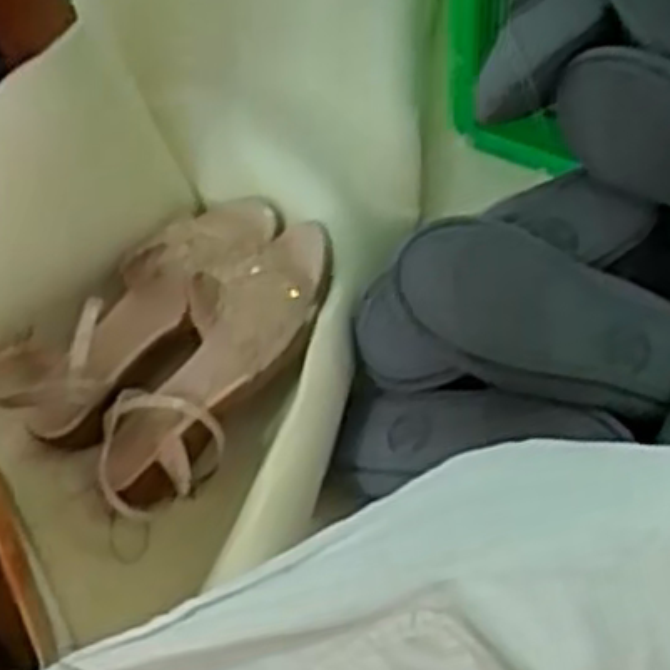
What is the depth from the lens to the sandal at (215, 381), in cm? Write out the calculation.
Opposite edges: (313, 222), (118, 513)
Physical size parallel to the image plane ≈ 25.7 cm
Size in pixels = √((313 − 118)² + (513 − 222)²) = 350 px
Focal length ≈ 1160 px
Depth = focal length × physical size ÷ size in pixels = 1160 × 25.7 ÷ 350 = 85.2 cm
